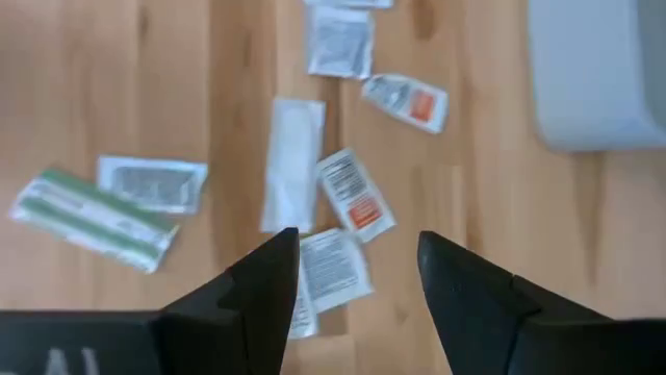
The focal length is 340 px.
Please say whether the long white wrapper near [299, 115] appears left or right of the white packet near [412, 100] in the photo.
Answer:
left
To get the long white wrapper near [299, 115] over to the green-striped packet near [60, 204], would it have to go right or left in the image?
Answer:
left
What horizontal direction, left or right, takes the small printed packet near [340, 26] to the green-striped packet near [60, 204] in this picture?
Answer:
left
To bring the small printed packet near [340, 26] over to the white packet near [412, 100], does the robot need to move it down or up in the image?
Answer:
down
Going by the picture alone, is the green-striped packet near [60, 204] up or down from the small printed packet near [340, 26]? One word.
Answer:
down
